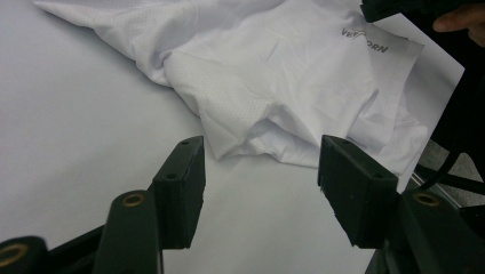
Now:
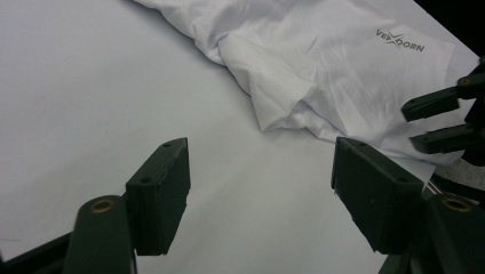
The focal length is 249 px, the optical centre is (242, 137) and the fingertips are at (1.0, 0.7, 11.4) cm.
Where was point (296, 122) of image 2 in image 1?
[254, 148]
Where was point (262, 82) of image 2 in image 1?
[210, 108]
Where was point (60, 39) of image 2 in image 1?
out of view
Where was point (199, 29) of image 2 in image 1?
[138, 49]
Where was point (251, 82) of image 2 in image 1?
[199, 108]
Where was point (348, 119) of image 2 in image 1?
[317, 132]
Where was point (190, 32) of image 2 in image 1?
[129, 53]
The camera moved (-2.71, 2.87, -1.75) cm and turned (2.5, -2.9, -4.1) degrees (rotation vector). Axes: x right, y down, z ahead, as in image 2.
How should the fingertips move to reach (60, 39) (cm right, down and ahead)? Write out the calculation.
Same point in image 1: out of view, so can't triangulate
Depth by eye: about 18.3 cm
Right of the camera: about -13.6 cm
Down from the camera: about -7.3 cm
Offset = (right, down, depth) - fingertips = (-13.6, -7.3, 18.3) - (1.0, 0.7, 11.4) = (-14.6, -8.0, 6.9) cm
Between the fingers? no
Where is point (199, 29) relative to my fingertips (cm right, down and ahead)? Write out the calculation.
Same point in image 1: (138, 49)
Lens distortion: small
Without the rotation = (138, 49) rotated by (-2.5, 2.9, 4.1) degrees = (160, 56)
Parallax in x = 160 - 199 = -39 px
Pixels from centre = 160 - 242 = -82 px
Depth = (focal length * move right - pixels from centre * move ahead) / parallax = (249 * (-2.71) - (-82) * (-1.75)) / (-39) = (-674.79 - 143.5) / (-39) = -818.29 / (-39) = 21.0 cm
Right of the camera = (x - centre x) * depth / focal length = (199 - 242) * 21.0 / 249 = -3.6 cm
Down from the camera = (y - centre y) * depth / focal length = (29 - 137) * 21.0 / 249 = -9.1 cm
Offset = (right, down, depth) - fingertips = (-3.6, -9.1, 21.0) - (1.0, 0.7, 11.4) = (-4.6, -9.8, 9.6) cm
Between the fingers? no
